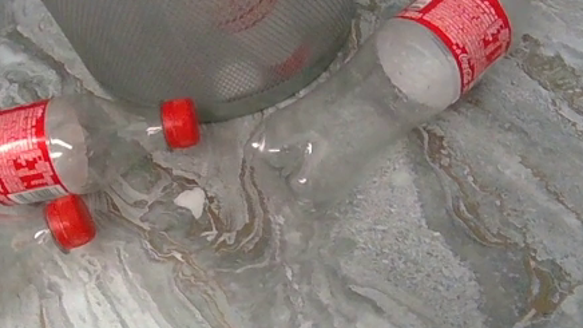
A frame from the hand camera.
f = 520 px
the red cap at column 68, row 214 - width (mm) = 23
